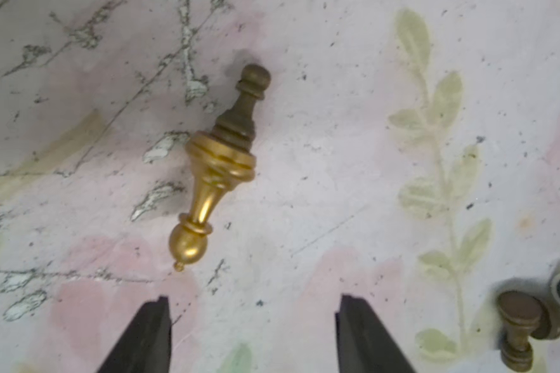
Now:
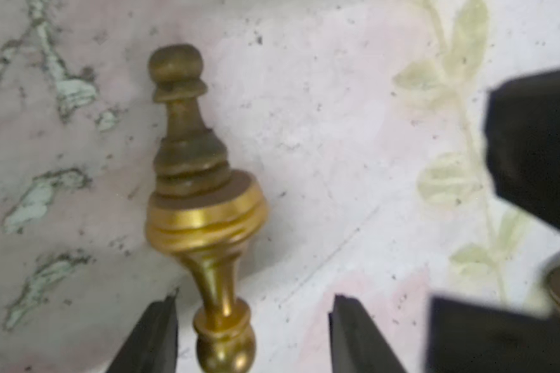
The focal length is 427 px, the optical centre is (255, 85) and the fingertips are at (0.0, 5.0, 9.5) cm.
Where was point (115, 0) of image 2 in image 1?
[226, 41]
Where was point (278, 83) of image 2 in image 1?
[312, 106]
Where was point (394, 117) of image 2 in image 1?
[386, 144]
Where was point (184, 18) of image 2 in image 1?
[263, 56]
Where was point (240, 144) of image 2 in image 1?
[282, 139]
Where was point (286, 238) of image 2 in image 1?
[303, 209]
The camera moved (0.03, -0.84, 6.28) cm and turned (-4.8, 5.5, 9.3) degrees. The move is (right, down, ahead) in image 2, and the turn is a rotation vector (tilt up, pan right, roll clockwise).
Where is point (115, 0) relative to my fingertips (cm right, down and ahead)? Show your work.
In image 1: (226, 41)
Lens distortion: small
Without the rotation = (226, 41) rotated by (4.8, -5.5, -9.3) degrees = (174, 13)
Shift in x = 174 - 115 = 59 px
Pixels from centre = 174 - 255 = -81 px
Depth = (focal length × move right - pixels from centre × move ahead) / shift = (427 × 0.03 - (-81) × 6.28) / 59 = (12.81 - (-508.68)) / 59 = 521.49 / 59 = 8.8 cm
Right of the camera ≈ -2.9 cm
Down from the camera ≈ -1.6 cm
From the fingertips = (right, down, depth) - fingertips = (-2.9, -1.6, 8.8) - (0.0, 5.0, 9.5) = (-2.9, -6.6, -0.7) cm
Is that point where the fingertips would close? no
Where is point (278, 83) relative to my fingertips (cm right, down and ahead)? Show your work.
In image 1: (312, 106)
Lens distortion: small, but non-square pixels can throw off triangulation
Depth ≈ 10.2 cm
Right of the camera = (x - centre x) × depth / focal length = (278 - 255) × 10.2 / 427 = 0.5 cm
Down from the camera = (y - centre y) × depth / focal length = (83 - 85) × 10.2 / 427 = 0.0 cm
From the fingertips = (right, down, depth) - fingertips = (0.5, 0.0, 10.2) - (0.0, 5.0, 9.5) = (0.5, -5.0, 0.7) cm
Is that point where the fingertips would close? no
